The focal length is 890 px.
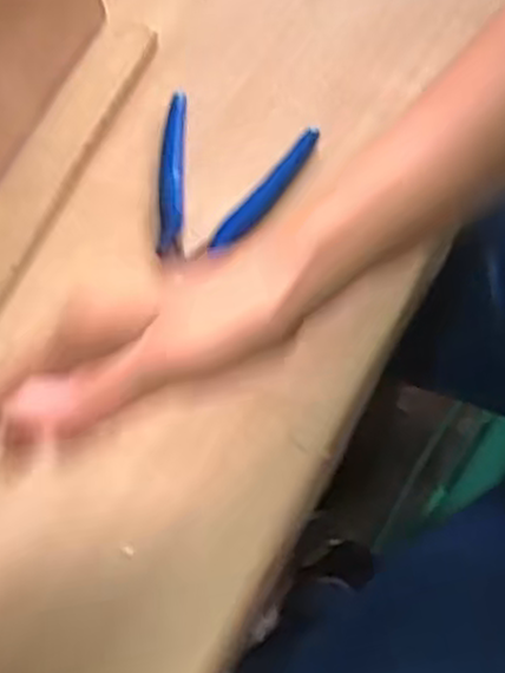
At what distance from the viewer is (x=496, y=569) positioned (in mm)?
588

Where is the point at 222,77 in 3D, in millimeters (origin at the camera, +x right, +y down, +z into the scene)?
(-18, -149, 502)

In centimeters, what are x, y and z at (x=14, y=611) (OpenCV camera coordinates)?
(-10.0, 11.4, 42.8)

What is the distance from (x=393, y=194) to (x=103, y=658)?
0.234 m

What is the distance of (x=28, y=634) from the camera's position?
16.76 inches

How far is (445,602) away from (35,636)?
27.6 cm

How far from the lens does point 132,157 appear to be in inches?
19.24

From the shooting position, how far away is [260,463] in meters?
0.437

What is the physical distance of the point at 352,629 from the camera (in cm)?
61.4

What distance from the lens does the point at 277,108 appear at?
492mm

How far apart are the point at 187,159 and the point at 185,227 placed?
1.54 inches

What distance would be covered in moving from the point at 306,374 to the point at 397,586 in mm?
238

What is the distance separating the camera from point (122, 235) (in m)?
0.476

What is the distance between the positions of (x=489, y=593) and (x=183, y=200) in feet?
1.039

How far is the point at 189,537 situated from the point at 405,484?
2.427ft

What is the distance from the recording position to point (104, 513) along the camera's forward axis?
43.6 centimetres

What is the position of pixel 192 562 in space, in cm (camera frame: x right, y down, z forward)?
(-2.5, 9.8, 43.0)

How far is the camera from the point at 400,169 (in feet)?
1.202
